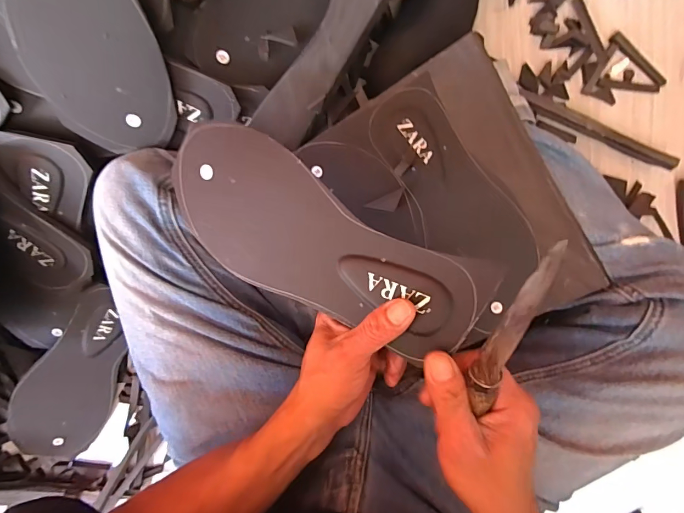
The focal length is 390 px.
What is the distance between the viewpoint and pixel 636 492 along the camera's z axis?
0.530 meters

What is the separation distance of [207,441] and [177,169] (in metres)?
0.253

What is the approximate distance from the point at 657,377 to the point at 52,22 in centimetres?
55.9

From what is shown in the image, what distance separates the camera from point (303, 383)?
0.900ft

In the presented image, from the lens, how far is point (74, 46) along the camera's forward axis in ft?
0.996

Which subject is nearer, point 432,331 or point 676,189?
point 432,331

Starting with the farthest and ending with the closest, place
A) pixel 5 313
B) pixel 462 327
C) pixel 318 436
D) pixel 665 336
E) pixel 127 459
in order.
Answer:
pixel 127 459 > pixel 5 313 > pixel 665 336 > pixel 318 436 > pixel 462 327

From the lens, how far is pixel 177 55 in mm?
344

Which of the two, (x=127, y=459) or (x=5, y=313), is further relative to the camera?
(x=127, y=459)

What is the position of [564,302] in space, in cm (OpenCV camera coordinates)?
(20.9, 4.3, 36.3)

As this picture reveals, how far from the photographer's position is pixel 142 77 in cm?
32.8

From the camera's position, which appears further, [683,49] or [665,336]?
[683,49]

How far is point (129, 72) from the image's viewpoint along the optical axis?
0.323m

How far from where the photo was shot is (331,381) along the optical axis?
0.849 ft

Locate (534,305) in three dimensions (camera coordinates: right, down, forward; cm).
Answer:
(9.1, 2.3, 18.2)

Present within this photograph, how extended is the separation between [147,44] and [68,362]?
35.8 centimetres

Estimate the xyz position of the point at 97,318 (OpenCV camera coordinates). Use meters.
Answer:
(-0.277, 0.070, 0.439)

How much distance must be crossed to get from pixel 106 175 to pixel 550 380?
0.443 meters

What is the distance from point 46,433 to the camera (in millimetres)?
472

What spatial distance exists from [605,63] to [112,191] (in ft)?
1.787

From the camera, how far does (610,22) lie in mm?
457

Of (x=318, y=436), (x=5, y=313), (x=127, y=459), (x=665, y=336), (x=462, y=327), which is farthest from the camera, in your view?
(x=127, y=459)
